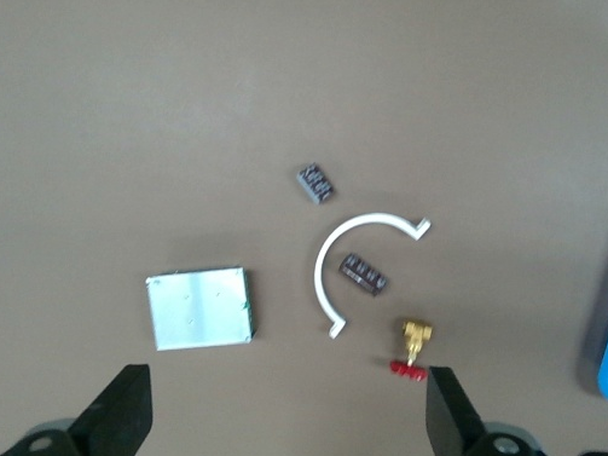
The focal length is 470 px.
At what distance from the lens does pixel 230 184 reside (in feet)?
2.109

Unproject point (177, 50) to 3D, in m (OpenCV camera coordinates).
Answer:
(-0.171, -0.240, 0.629)

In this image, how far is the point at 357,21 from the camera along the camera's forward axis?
60.7 cm

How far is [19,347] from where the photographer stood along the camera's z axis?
69.1 cm

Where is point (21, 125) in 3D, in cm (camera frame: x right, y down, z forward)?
(-39.4, -14.3, 65.6)

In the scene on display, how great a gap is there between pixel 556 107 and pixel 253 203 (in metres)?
0.423

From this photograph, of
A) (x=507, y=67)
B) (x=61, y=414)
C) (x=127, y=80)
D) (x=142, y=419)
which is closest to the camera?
(x=142, y=419)

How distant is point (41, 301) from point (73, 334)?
0.065 m

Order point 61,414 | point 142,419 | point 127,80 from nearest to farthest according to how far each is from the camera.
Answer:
1. point 142,419
2. point 127,80
3. point 61,414

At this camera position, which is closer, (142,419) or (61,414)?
(142,419)

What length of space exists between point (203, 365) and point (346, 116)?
1.315ft

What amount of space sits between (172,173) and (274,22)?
24.6 cm

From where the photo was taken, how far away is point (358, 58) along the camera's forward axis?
2.008ft

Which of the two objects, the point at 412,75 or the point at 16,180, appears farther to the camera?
the point at 16,180

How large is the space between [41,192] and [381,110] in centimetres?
48.6

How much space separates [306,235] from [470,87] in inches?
11.55

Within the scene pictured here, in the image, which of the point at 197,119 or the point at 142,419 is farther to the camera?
the point at 197,119

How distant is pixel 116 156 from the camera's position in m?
0.650

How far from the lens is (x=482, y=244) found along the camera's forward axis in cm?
62.6

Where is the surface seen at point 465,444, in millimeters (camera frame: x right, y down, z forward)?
(40, 53, 114)

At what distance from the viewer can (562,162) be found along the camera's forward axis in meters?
0.606

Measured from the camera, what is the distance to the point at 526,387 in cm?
64.2

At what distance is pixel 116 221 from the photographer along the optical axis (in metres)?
0.661
